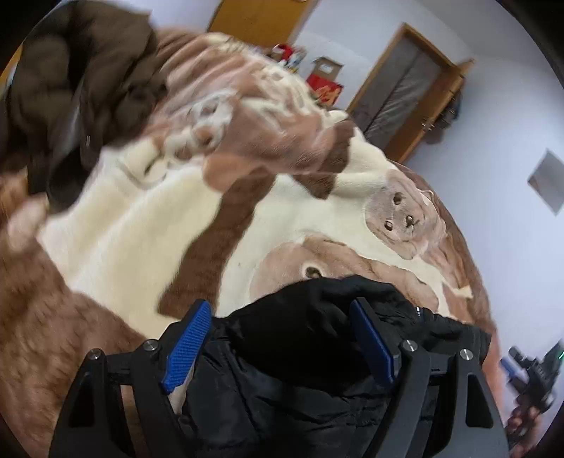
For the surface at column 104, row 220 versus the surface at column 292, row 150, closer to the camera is the surface at column 104, row 220.
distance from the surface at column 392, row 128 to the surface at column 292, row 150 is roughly 2832 millimetres
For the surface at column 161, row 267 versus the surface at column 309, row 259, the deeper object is the surface at column 309, row 259.
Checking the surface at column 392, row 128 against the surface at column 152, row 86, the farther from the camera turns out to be the surface at column 392, row 128.
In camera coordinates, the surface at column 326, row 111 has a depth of 561 millimetres.
